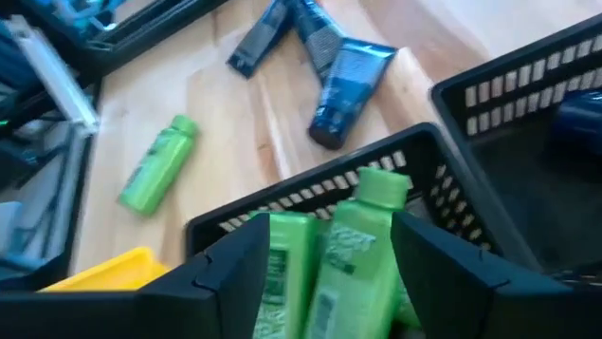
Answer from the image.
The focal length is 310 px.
**For this image, determine the depth of pixel x=194, y=60. Tell me briefly.**
Somewhere near 36.5 centimeters.

**Compute the depth of pixel x=410, y=67 in camera coordinates. Answer in a sentence.**
Its depth is about 23.6 centimeters.

**dist pixel x=194, y=60 to pixel x=101, y=107? Tell me briefly.**
roughly 15.0 centimeters

**Answer this for the image: pixel x=139, y=124 closer to the camera than pixel x=472, y=139?**
no

**What's the camera's distance to pixel x=508, y=132? Tell me briefly.**
About 18.3 centimeters from the camera.

**I wonder if pixel x=135, y=145 is further away from the camera than pixel x=101, y=107.**
no

